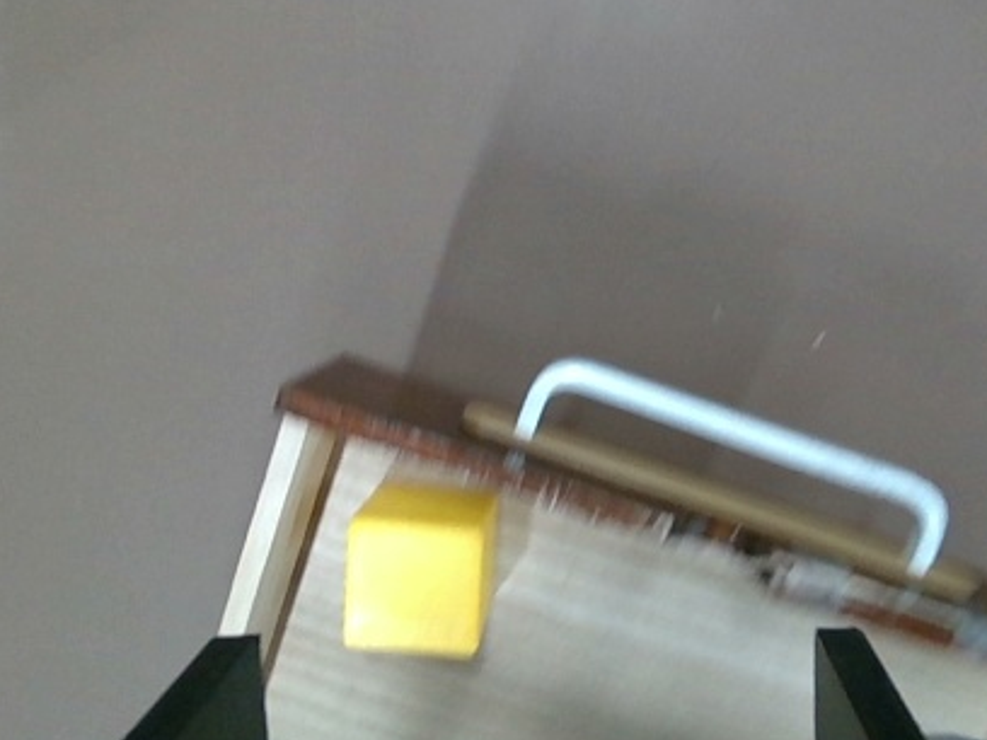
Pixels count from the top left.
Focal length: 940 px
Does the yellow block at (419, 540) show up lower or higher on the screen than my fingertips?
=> higher
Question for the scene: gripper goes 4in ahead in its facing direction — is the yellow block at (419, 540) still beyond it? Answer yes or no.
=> yes
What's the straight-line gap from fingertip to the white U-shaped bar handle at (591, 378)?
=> 19.1cm
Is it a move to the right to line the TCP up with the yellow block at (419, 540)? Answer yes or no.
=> no
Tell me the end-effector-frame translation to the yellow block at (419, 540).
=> 5.4cm to the left, 4.5cm down, 17.4cm forward
